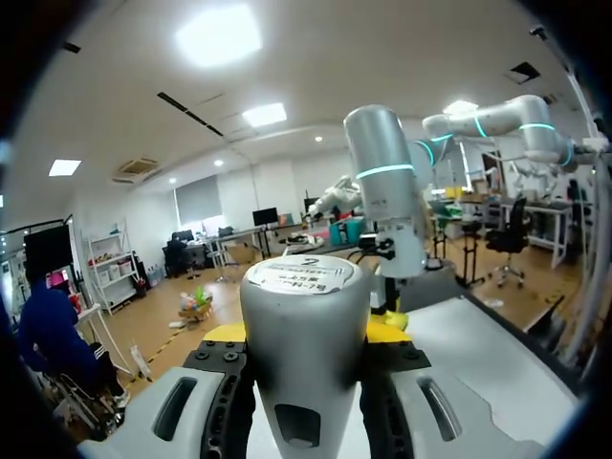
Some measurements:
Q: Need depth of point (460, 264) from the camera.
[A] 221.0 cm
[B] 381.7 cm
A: A
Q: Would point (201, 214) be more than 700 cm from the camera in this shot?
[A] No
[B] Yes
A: A
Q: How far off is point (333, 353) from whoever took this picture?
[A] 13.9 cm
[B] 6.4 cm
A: B
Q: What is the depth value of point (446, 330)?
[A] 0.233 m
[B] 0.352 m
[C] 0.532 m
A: B
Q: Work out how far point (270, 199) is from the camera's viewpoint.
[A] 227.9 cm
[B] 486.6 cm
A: B
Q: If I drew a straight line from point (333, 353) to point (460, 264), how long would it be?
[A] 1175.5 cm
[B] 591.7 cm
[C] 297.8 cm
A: C
